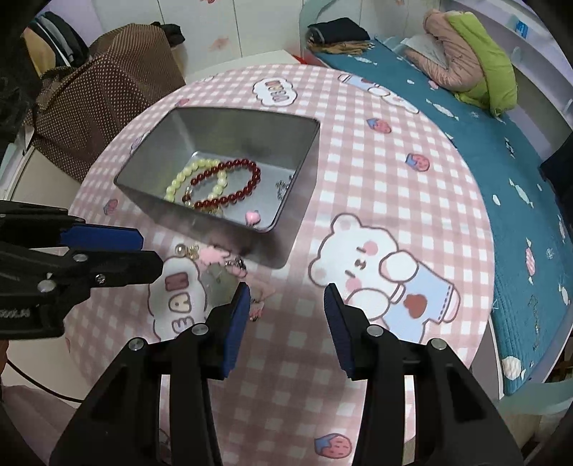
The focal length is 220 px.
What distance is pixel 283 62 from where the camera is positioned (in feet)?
3.016

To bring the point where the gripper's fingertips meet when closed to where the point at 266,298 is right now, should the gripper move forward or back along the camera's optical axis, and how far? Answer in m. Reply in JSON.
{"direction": "forward", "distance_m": 0.030}

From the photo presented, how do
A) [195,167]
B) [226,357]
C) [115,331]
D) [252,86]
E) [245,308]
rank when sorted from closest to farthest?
1. [226,357]
2. [245,308]
3. [115,331]
4. [195,167]
5. [252,86]

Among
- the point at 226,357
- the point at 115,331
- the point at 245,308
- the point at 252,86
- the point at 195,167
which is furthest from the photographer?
the point at 252,86

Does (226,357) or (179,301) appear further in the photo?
(179,301)

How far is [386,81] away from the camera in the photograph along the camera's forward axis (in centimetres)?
75.3

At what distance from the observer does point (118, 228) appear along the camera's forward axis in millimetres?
112

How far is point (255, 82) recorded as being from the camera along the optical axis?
11.31 inches

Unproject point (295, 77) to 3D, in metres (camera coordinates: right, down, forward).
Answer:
(0.015, -0.244, 0.286)

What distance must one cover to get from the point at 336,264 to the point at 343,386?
0.095 meters

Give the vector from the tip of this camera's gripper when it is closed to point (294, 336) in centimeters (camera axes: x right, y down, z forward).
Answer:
(0.5, 3.7, 1.6)

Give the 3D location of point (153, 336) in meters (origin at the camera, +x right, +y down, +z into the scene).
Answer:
(-0.113, 0.087, 0.148)

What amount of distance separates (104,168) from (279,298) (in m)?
0.324

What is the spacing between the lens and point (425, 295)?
0.148 m

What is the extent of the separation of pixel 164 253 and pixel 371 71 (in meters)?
1.137

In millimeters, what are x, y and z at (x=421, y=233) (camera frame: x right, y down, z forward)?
(120, 0, 170)

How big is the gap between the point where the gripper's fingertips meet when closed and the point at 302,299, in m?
0.032

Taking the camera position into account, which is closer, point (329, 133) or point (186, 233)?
point (186, 233)

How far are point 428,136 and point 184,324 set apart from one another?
13.24 inches

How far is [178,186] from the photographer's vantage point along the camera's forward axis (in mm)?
204

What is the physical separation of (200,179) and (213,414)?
0.671ft

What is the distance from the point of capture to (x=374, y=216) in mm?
180

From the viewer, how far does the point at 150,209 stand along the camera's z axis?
0.153 meters

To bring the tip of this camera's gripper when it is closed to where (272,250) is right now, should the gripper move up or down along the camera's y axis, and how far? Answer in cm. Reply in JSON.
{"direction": "up", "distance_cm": 2.6}

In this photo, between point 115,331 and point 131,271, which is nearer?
point 131,271

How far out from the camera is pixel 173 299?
0.161 metres

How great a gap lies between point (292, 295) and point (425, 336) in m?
0.113
